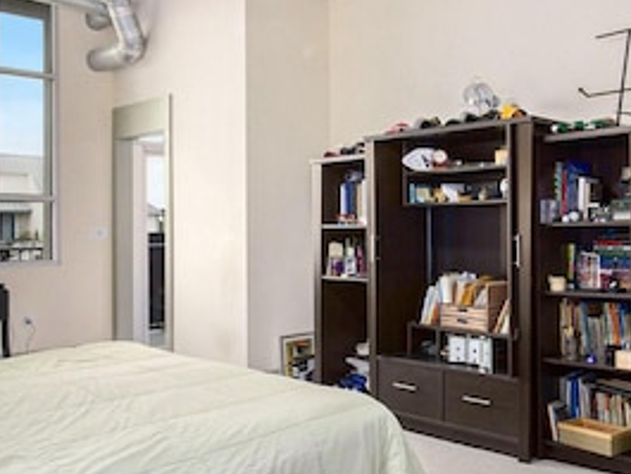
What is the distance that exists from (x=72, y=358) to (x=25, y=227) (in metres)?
3.76

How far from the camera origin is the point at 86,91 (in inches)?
270

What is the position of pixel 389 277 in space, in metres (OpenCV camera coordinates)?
(0.45, 0.25, 4.48)

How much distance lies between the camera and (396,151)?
4.57m

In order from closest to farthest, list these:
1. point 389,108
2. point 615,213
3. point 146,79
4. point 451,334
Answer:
1. point 615,213
2. point 451,334
3. point 389,108
4. point 146,79

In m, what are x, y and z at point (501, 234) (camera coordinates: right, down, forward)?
(1.10, -0.01, 4.35)

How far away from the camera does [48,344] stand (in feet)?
21.7

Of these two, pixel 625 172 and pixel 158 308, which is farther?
pixel 158 308

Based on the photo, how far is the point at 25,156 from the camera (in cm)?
663

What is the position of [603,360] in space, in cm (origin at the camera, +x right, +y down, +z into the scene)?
(144, 62, 365)

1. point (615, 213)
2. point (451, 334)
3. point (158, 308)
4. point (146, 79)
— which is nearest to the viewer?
point (615, 213)

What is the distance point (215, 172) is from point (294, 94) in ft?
2.66

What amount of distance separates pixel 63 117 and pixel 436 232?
370 centimetres

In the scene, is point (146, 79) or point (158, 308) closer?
point (146, 79)

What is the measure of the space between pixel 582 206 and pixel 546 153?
0.35m

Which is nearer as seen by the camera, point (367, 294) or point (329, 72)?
point (367, 294)

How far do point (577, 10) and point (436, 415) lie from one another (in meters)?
2.40

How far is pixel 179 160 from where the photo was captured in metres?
5.96

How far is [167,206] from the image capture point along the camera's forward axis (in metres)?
6.05

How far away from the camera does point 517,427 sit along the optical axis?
3.75 m

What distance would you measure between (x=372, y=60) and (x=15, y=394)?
11.7 feet

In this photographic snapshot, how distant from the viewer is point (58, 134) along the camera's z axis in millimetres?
6692

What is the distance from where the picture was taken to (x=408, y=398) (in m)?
4.31
